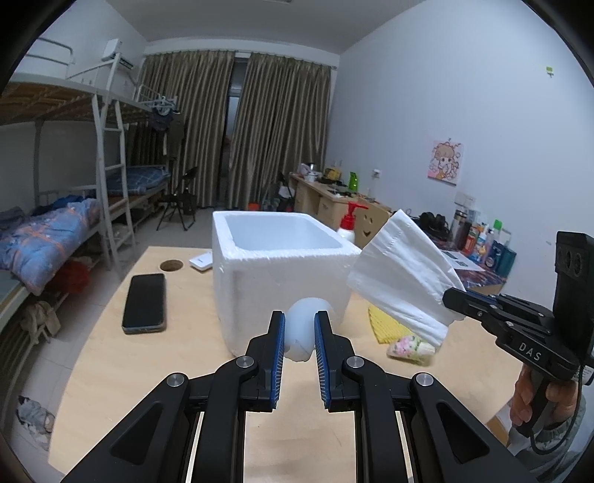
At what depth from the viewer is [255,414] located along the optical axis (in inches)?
8.56

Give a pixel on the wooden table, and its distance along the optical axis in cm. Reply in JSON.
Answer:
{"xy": [179, 344], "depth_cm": 28.6}

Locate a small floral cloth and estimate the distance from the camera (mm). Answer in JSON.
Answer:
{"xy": [410, 347], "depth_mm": 313}

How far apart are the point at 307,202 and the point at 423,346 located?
92.96 inches

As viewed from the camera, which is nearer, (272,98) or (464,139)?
(464,139)

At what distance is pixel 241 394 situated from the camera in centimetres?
6.6

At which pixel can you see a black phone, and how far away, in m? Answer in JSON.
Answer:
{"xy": [145, 303], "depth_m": 0.327}

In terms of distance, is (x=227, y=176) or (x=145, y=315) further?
(x=227, y=176)

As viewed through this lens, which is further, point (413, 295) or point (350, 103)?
point (350, 103)

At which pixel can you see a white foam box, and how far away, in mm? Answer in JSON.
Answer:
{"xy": [283, 267], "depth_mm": 242}

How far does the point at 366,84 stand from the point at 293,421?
3.175 meters

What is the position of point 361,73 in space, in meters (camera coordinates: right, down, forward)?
(0.842, -2.470, 2.226)

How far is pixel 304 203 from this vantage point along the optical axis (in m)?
2.586

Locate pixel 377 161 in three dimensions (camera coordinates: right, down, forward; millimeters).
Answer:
(803, -1000, 2103)

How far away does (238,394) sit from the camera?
6.3 centimetres

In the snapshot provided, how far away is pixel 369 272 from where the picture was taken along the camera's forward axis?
0.204 metres

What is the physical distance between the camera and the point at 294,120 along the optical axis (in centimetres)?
317.8

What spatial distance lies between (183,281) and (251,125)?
339.6 cm

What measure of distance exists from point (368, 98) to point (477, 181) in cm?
185.8

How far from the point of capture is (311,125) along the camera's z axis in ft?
10.724

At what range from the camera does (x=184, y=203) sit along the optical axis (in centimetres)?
288.1
